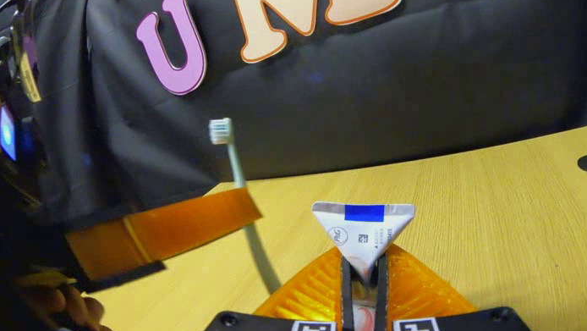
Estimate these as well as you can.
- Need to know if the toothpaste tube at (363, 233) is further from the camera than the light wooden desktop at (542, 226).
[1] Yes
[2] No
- 2
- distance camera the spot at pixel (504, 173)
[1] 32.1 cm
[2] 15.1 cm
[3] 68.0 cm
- 1
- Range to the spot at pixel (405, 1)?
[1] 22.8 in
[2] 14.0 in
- 2
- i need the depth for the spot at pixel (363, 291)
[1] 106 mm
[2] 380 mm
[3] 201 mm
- 1
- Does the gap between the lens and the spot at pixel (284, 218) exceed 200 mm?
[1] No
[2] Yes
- 2
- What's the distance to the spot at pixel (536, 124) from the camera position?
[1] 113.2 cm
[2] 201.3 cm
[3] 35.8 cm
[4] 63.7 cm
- 3
